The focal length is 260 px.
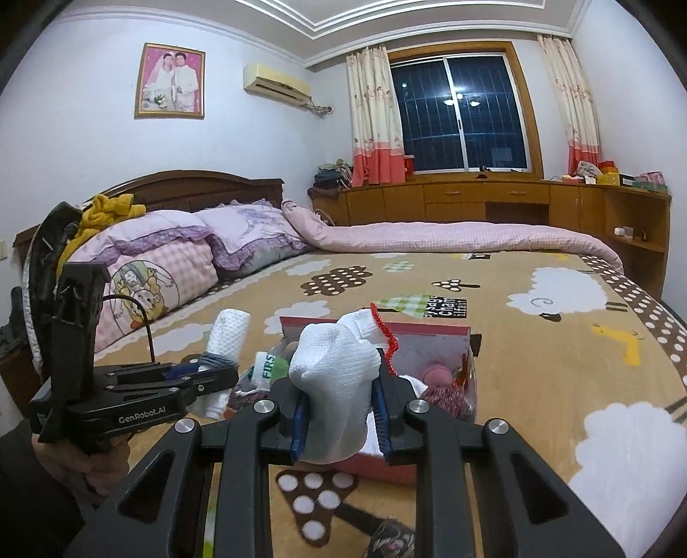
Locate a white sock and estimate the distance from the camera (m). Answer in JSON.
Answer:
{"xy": [335, 374], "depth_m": 0.090}

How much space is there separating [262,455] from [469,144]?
2934 mm

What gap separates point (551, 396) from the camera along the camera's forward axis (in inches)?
9.12

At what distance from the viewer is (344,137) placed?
260.2 centimetres

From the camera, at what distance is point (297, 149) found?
93.71 inches

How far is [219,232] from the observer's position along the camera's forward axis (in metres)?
0.987

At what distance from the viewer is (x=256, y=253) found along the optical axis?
1065 millimetres

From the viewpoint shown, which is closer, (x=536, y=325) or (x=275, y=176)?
(x=536, y=325)

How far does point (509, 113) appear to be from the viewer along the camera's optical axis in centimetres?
186.3

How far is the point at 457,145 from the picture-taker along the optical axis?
2261 mm

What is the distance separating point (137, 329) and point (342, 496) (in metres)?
0.808

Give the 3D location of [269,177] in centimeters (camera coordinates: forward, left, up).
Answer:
(209.8, 65.0, 97.0)

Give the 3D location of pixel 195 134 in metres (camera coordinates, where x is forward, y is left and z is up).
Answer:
(1.386, 1.027, 1.071)

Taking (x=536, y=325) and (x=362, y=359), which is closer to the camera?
(x=362, y=359)

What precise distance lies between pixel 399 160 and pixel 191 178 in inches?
72.73

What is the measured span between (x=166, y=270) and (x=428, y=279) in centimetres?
82.2

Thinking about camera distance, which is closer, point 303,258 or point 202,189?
point 303,258

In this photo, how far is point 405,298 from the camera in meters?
0.621
